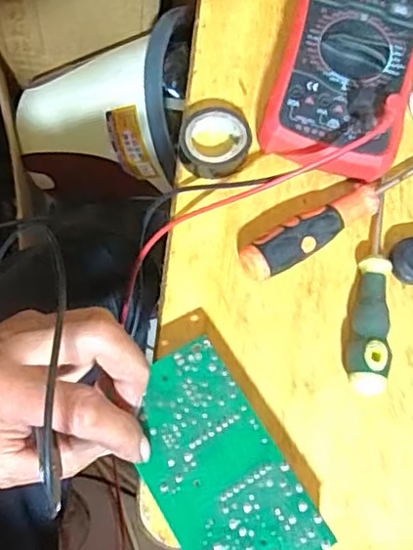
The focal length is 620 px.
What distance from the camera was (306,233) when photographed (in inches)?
14.99

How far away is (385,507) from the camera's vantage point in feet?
1.196

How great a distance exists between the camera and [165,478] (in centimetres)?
32.4

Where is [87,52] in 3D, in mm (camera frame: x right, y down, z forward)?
(-174, -324, 874)

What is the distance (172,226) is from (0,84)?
553 millimetres

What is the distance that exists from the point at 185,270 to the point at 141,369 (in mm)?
97

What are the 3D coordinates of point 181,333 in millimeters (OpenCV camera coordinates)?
(-16, 35, 380)

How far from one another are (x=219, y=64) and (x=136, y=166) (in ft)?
1.136

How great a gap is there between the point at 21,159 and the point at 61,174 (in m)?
0.058

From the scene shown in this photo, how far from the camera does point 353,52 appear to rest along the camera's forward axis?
15.95 inches

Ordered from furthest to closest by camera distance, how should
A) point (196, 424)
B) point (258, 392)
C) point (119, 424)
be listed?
point (258, 392)
point (196, 424)
point (119, 424)

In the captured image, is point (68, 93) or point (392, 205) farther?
point (68, 93)

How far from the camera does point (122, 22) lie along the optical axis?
819 millimetres

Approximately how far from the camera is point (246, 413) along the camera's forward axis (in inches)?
13.50

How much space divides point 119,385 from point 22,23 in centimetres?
68.2

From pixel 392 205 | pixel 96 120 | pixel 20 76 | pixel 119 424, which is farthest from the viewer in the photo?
pixel 20 76

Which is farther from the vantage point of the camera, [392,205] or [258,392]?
[392,205]

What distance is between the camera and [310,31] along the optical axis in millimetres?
406

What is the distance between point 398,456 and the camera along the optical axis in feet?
1.224

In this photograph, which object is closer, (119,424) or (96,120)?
(119,424)

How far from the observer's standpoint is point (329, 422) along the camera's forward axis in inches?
14.66

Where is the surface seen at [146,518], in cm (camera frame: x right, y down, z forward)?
(-3.3, 13.2, 34.4)

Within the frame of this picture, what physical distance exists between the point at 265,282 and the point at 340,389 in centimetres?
7.7
